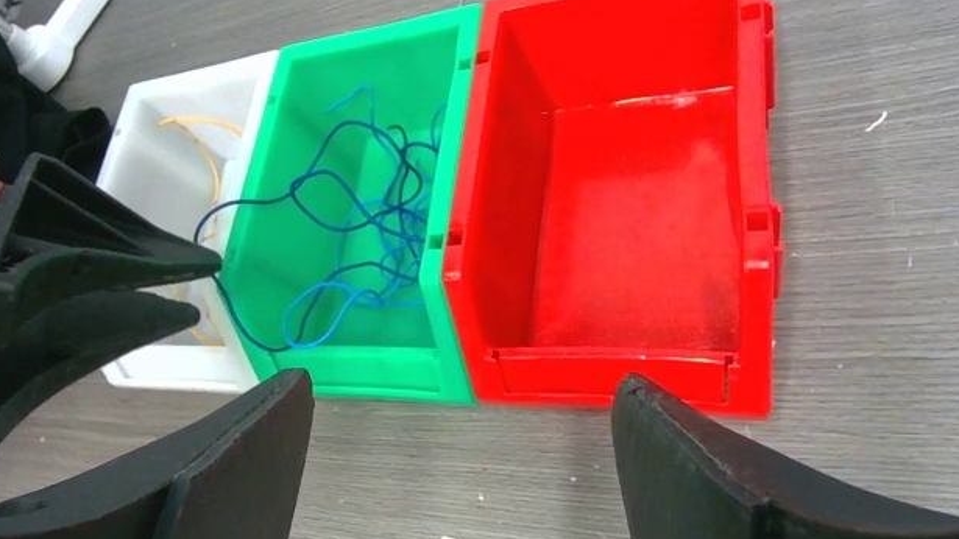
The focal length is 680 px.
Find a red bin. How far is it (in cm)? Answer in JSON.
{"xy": [613, 254], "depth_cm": 32.7}
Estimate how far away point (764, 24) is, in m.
0.257
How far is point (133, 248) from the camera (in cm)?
25.8
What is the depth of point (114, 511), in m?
0.071
